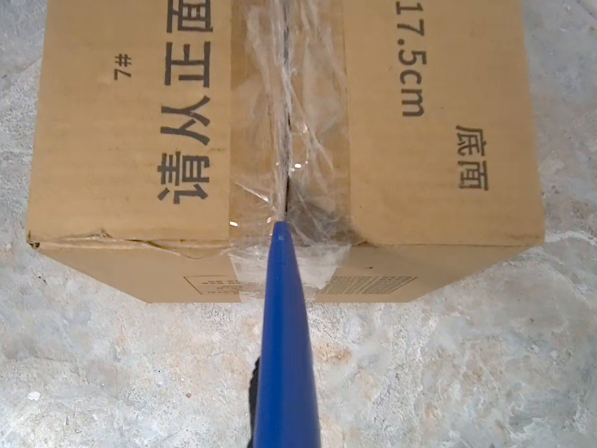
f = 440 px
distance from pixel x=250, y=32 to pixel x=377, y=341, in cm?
24.4 cm
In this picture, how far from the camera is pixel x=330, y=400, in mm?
332 mm
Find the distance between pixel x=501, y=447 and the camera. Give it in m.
0.335 m
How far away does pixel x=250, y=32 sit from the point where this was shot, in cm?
18.8 cm
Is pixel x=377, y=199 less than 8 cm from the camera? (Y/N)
N
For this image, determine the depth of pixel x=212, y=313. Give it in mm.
341 mm
